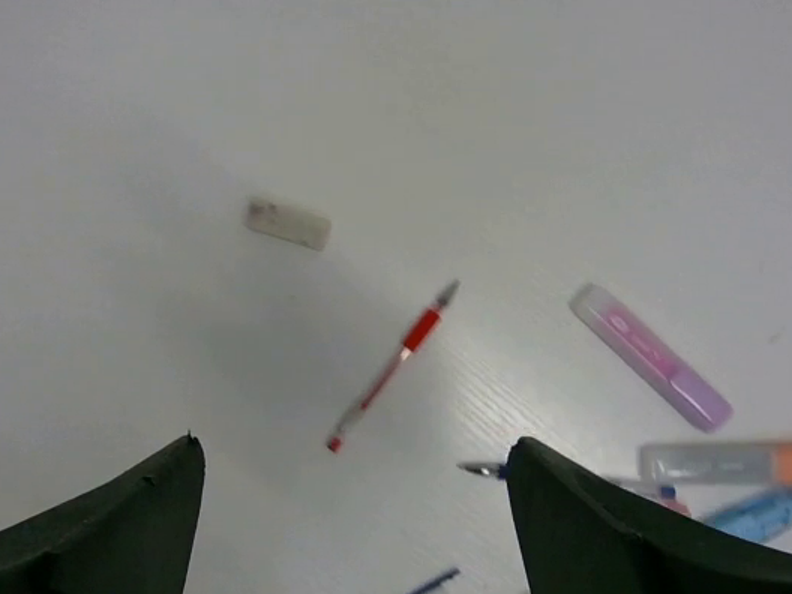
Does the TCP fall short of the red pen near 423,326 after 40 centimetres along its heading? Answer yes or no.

no

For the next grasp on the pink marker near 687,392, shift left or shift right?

right

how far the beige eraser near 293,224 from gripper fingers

approx. 26.9 centimetres

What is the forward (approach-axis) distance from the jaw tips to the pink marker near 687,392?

approx. 14.2 centimetres

